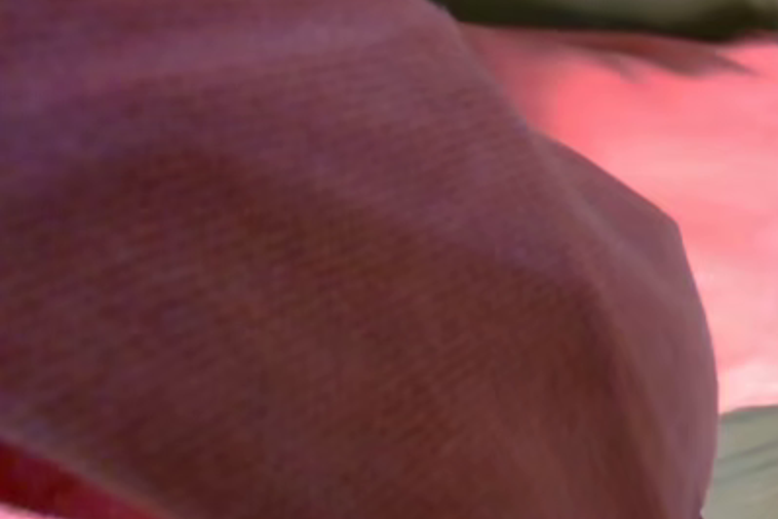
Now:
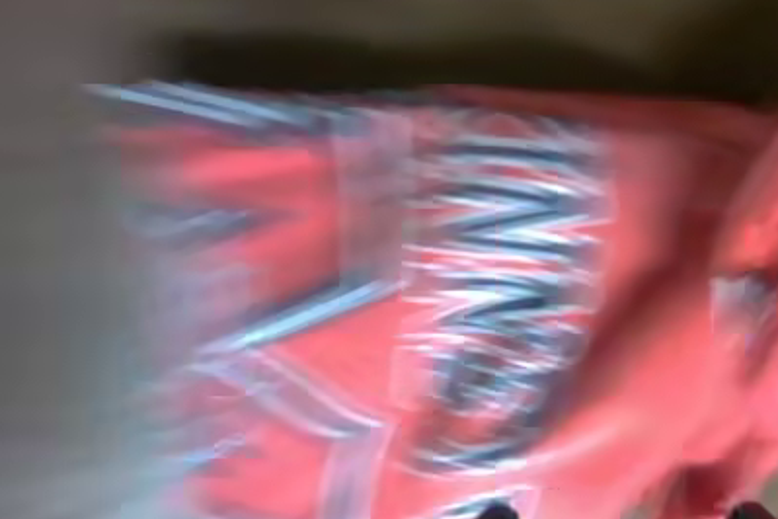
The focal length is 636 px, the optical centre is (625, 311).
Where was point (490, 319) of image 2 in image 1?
moved
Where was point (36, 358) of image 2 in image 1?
out of view
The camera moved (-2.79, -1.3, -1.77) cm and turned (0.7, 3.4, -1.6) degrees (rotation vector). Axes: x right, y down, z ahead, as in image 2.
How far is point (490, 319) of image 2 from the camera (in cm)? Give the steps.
In image 1: it moved, so can't triangulate
Depth: about 18.4 cm
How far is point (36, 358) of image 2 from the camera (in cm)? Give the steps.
In image 1: out of view, so can't triangulate
Depth: about 18.2 cm
